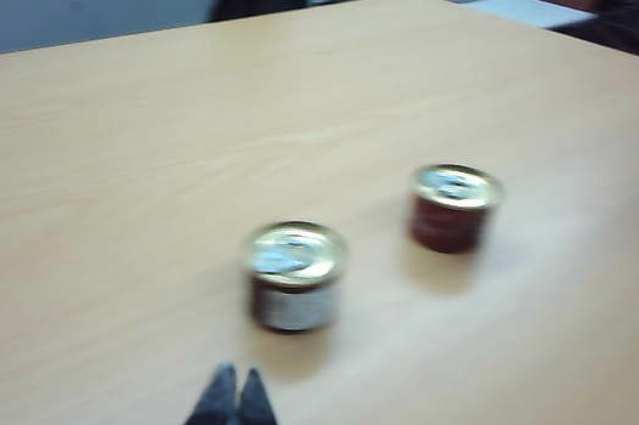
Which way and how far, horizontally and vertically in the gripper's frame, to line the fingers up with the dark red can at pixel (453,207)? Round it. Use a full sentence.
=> The in-plane displacement from the gripper axis to the dark red can at pixel (453,207) amounts to 11 cm right and 11 cm down.
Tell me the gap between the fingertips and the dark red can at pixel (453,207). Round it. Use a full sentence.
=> From the end effector fingertips to the dark red can at pixel (453,207) it is 28 cm.
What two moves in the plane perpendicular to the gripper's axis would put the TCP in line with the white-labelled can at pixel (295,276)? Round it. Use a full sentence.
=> Aligning the claw with the white-labelled can at pixel (295,276) in the gripper's frame takes 1 cm right and 11 cm down.
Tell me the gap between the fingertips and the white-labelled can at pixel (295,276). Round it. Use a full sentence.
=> From the end effector fingertips to the white-labelled can at pixel (295,276) it is 20 cm.
